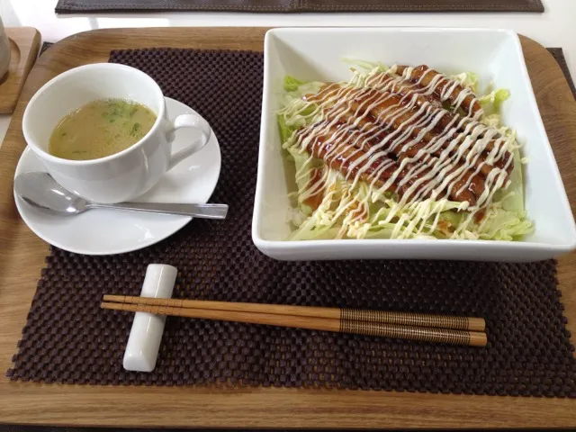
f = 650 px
How long do you think the silver spoon located at column 76, row 203 is? I need it in mm. A rough figure will do. Just the number. 134
Whats the length of the white ceramic chopstick rest located at column 149, row 321
I need it in mm. A rough figure will do. Just the number. 63
Across, is the white ceramic cup located at column 125, row 162 bigger than 50 mm? Yes or no? yes
Tell me if the white ceramic chopstick rest located at column 149, row 321 would slide into a 30 mm opening without touching the sides. Yes or no? yes
